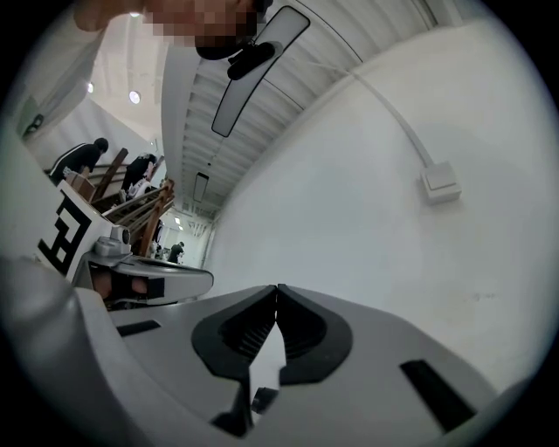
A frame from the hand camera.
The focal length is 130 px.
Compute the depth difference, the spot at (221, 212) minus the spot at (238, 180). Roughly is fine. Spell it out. forty-five centimetres
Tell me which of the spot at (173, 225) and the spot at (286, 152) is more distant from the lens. the spot at (173, 225)
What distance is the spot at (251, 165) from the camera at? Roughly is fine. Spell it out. one hundred ninety-six centimetres
